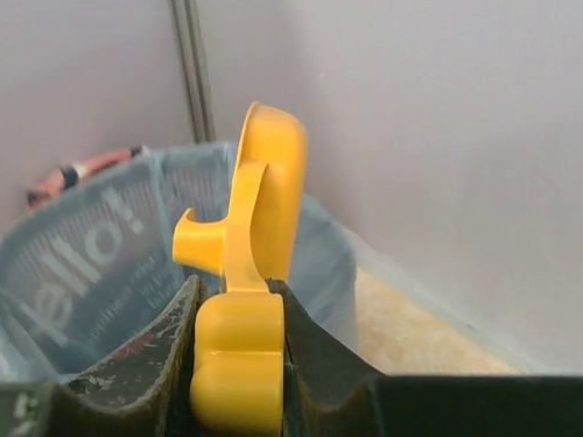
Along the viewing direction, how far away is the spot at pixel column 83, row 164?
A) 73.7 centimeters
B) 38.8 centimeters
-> A)
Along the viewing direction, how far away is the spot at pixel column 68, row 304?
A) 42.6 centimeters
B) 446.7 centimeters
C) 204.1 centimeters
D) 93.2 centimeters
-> A)
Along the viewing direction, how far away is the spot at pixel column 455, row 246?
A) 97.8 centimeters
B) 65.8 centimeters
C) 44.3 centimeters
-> B)
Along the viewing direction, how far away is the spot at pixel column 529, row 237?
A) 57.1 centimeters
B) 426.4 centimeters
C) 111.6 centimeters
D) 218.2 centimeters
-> A)
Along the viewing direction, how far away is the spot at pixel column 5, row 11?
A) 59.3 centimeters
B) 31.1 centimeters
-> A)
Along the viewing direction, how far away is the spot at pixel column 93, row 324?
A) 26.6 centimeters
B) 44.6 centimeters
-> B)
